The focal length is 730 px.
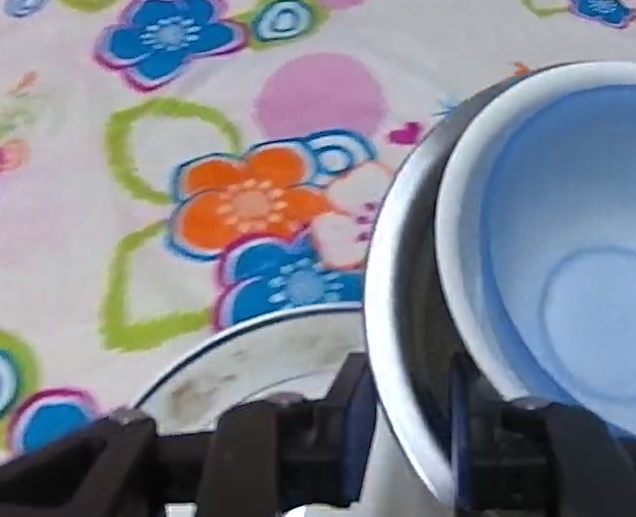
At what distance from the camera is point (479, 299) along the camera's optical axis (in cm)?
14.8

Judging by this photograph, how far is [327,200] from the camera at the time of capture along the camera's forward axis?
0.33 m

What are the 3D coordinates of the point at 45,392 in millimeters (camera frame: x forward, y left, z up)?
(280, 113, -56)

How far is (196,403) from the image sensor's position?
24.5 centimetres

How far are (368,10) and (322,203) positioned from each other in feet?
0.45

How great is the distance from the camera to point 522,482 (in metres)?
0.10

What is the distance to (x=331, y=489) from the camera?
0.345 ft

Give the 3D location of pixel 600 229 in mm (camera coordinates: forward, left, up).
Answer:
(189, -77, 7)

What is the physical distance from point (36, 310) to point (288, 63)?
0.18 metres

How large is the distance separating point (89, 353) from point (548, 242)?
19.2cm

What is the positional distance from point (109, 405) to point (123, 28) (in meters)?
0.22

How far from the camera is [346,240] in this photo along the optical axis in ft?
1.04

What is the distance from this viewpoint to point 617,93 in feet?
0.57

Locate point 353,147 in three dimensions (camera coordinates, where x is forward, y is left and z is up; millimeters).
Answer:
(342, -16, 53)

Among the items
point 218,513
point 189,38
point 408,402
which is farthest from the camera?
point 189,38

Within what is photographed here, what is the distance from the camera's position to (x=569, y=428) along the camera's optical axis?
94 millimetres

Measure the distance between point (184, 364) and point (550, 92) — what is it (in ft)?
0.49

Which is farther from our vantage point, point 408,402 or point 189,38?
point 189,38

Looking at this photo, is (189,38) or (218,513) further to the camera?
(189,38)

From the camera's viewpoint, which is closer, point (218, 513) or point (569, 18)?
point (218, 513)

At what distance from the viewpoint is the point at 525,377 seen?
0.14m

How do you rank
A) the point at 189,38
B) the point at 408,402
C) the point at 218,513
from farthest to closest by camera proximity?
1. the point at 189,38
2. the point at 408,402
3. the point at 218,513
